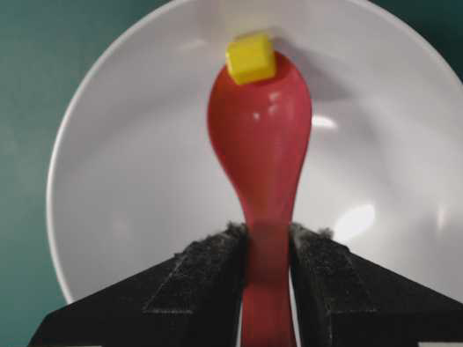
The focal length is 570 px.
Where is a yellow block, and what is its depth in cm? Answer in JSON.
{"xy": [251, 62], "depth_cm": 18.2}
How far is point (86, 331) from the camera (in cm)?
8.0
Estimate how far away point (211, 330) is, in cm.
10.1
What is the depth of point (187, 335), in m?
0.081
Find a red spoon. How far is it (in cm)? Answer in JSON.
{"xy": [259, 121], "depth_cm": 18.2}
